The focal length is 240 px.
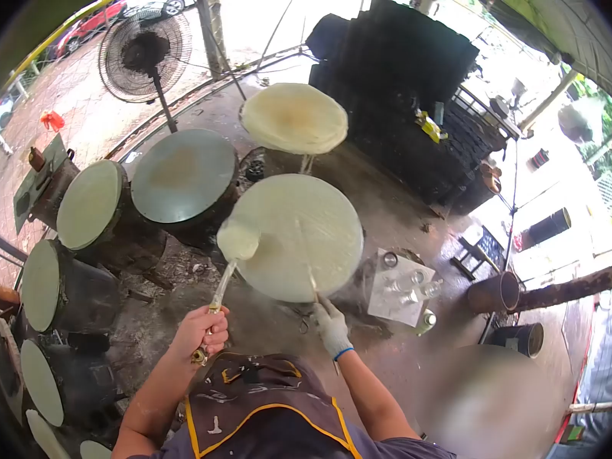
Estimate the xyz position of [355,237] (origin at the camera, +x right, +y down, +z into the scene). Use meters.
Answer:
(0.150, 0.023, 0.697)

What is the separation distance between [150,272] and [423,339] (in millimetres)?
1799

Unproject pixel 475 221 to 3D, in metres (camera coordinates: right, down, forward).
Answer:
(1.675, -0.087, 1.877)

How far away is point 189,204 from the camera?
0.658 meters

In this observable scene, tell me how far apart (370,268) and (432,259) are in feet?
3.221

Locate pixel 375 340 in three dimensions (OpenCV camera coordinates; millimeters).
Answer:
(459, 729, 1372)

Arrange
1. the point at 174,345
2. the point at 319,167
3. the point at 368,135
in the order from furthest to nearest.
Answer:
the point at 319,167 > the point at 368,135 > the point at 174,345

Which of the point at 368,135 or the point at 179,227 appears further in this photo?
the point at 368,135

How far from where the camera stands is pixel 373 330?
4.507ft

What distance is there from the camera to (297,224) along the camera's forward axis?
622 millimetres

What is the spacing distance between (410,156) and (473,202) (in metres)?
0.774

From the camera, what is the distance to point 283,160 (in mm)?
952

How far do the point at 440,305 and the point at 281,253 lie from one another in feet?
5.136

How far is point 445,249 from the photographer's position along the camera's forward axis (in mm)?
1717

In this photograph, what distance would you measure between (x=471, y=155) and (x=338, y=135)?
3.919 ft

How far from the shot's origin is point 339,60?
1421mm

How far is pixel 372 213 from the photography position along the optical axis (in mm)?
1800

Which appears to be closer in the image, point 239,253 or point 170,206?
point 239,253

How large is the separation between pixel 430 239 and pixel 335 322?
153.9cm

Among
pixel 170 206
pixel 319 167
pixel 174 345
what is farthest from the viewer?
pixel 319 167

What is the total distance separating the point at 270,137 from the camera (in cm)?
74.8

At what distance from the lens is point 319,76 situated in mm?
1521

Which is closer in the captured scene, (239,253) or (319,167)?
(239,253)
